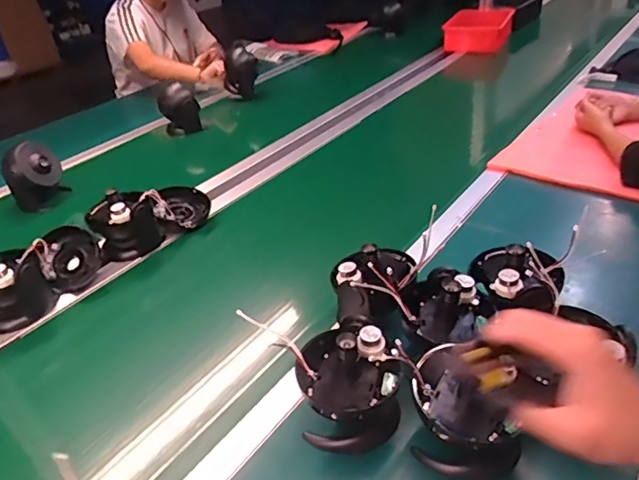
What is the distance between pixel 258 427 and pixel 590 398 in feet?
1.313

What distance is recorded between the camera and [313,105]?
190.8 cm

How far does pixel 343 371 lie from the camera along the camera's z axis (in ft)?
1.872

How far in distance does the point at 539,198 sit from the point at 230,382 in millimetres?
623

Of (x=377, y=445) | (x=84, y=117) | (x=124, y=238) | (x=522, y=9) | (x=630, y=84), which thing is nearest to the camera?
(x=377, y=445)

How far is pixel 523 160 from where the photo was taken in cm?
98.1

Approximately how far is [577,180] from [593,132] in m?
0.126

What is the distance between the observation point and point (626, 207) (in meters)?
0.820

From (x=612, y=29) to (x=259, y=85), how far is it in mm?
1019

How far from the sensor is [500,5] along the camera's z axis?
143.2cm

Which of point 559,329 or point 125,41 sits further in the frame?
point 125,41

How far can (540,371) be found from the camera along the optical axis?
34.8cm

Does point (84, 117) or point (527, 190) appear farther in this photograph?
point (84, 117)

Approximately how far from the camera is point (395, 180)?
154.0 cm

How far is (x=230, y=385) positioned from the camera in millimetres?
649

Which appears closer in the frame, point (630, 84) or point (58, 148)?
point (630, 84)

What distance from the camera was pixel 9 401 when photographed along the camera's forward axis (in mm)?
864

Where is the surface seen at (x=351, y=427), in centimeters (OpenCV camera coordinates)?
(3.6, 21.0, 58.4)

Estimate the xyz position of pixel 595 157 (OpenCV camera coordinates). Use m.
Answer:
(0.500, -0.150, 0.943)

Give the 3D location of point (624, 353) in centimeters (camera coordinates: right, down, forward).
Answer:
(29.7, 11.0, 50.6)

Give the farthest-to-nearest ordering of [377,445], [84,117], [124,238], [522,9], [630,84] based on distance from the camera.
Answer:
[84,117]
[522,9]
[630,84]
[124,238]
[377,445]

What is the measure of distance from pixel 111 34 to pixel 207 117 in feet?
1.476

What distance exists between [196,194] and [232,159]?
726 mm
